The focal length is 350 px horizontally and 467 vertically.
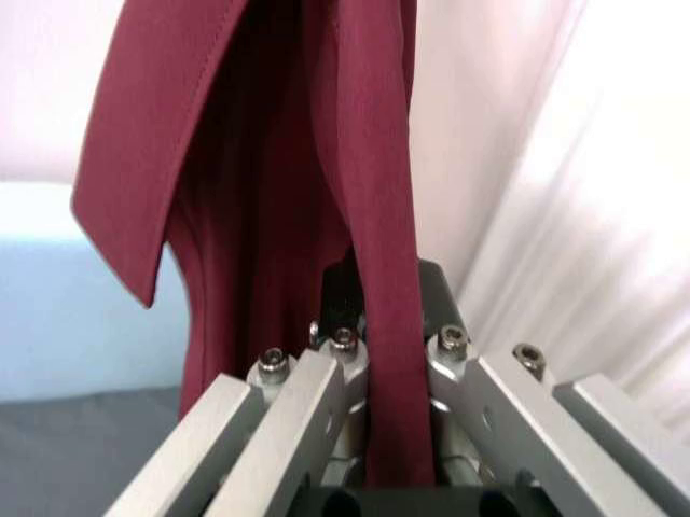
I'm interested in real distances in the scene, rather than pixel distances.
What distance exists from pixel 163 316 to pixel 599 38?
894 mm

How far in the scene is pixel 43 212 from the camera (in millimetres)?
663

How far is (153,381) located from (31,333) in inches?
9.75

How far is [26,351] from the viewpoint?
29.15 inches

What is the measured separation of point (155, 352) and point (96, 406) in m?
0.197

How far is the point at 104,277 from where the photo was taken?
26.39 inches

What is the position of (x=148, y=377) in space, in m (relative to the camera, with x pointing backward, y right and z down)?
(-0.832, -0.462, 0.209)

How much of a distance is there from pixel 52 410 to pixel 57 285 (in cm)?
29.9

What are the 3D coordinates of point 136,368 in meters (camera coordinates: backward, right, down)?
(-0.810, -0.478, 0.189)

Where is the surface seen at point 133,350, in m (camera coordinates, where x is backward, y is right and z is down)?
(-0.780, -0.467, 0.151)

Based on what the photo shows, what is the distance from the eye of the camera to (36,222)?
0.648 metres

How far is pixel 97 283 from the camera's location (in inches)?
26.81

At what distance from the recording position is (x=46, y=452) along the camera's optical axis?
2.511 ft

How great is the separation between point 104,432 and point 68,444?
70mm

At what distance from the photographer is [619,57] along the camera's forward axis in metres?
0.541

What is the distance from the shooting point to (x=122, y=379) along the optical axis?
0.825 m

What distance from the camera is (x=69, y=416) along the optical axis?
2.665 ft
